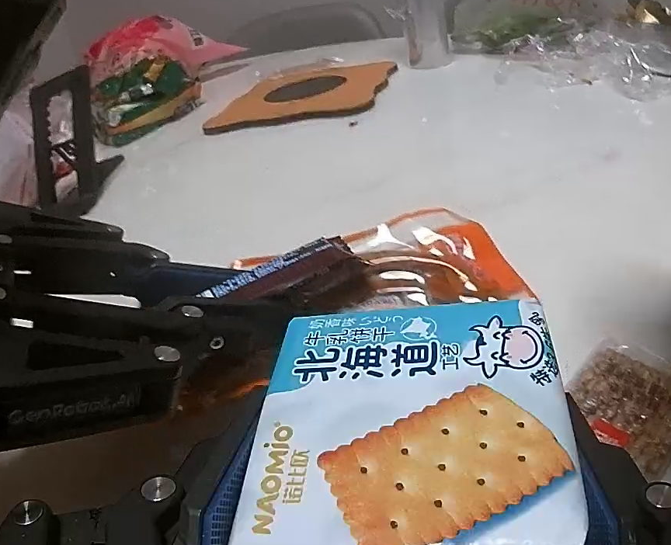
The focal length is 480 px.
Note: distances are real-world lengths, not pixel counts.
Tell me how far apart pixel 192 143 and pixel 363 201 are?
0.264m

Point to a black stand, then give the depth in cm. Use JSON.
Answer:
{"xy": [69, 144], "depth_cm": 40.6}

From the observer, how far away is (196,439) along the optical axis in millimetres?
169

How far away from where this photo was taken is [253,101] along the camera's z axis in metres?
0.518

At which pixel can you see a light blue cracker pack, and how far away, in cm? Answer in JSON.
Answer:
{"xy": [415, 439], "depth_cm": 8.8}

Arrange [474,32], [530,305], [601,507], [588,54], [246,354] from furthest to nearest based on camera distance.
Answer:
[474,32] → [588,54] → [246,354] → [530,305] → [601,507]

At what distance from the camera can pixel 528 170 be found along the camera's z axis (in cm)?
27.8

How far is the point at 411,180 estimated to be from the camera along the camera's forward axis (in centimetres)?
29.7

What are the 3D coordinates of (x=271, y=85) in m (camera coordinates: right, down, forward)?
(-0.085, -0.230, 0.562)

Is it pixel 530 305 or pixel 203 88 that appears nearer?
pixel 530 305

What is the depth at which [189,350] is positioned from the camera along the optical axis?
0.433ft

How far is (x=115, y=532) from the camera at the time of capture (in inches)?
2.63

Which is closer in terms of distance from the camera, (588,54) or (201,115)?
(588,54)

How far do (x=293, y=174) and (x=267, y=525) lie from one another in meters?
0.289

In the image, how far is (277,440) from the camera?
0.306 feet

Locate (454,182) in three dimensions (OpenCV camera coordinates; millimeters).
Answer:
(72, -55, 284)

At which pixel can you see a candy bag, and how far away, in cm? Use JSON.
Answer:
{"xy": [151, 81], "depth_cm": 52.5}

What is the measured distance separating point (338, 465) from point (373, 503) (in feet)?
0.036

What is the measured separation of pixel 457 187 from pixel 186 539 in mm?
249

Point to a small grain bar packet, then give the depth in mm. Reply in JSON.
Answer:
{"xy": [636, 400], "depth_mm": 125}

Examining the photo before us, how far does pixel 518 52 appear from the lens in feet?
1.544
